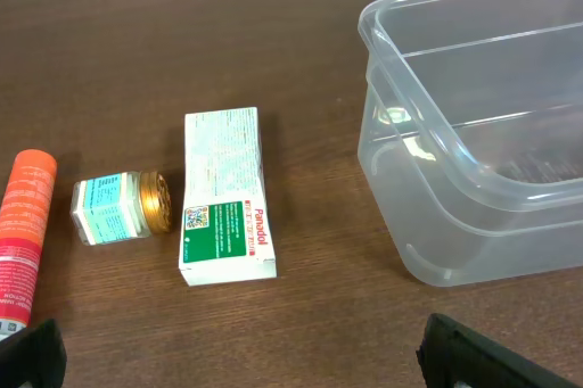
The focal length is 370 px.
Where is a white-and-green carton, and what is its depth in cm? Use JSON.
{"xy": [226, 195], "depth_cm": 21.5}
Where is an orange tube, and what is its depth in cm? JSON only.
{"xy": [7, 253], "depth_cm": 21.0}
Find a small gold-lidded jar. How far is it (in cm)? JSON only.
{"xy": [117, 207], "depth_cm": 21.2}
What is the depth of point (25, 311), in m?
0.199
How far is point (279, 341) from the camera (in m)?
0.194
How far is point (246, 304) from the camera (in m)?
0.208
